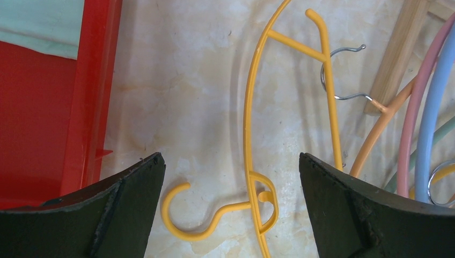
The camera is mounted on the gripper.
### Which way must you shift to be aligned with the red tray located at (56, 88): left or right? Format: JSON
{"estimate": "left"}

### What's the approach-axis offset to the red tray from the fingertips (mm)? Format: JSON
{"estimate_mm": 79}

